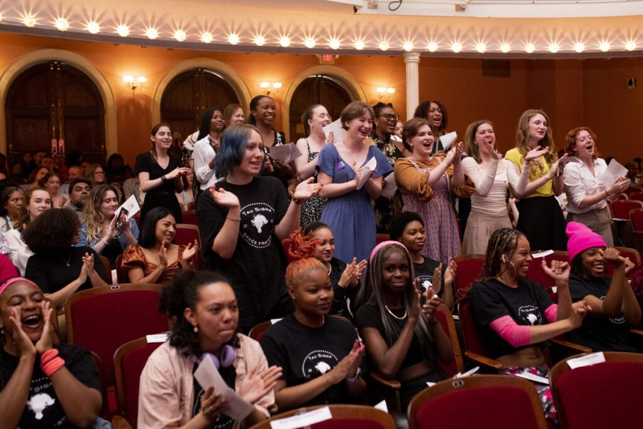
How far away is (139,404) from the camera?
6.81ft

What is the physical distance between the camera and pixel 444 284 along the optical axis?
11.3 ft

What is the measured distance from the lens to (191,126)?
1220 cm

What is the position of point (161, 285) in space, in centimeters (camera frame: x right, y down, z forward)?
(-82, 36, 336)

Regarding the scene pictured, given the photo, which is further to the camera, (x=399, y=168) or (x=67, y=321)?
(x=399, y=168)

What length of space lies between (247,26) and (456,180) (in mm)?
6031

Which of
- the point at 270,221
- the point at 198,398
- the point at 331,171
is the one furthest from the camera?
the point at 331,171

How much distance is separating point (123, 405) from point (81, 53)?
9.78 m

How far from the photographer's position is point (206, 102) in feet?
40.1

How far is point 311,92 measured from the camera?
13039 millimetres

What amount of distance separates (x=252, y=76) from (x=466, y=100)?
4.72m

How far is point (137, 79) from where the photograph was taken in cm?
1149

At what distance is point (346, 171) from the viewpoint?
4086 mm

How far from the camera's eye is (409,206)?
436 centimetres

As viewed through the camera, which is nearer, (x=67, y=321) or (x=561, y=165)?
(x=67, y=321)

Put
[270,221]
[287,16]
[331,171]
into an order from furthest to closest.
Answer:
[287,16], [331,171], [270,221]

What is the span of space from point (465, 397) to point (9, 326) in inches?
63.1

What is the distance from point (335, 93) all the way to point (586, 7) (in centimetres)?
493

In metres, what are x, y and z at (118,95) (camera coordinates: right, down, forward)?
(-3.53, -2.06, 11.44)

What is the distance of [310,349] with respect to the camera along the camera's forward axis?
2559 mm

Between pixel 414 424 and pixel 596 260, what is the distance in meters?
1.80

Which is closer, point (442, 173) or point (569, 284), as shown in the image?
point (569, 284)

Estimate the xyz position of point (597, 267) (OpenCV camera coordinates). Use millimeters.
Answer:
(1426, 276, 3400)
